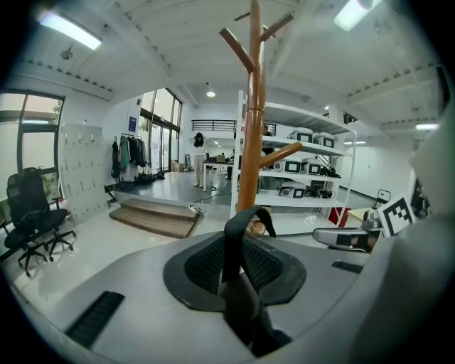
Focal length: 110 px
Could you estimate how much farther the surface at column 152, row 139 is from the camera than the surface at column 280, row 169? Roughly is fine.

8ft.

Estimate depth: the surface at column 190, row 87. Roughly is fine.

15ft.

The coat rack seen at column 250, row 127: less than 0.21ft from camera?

Nope.

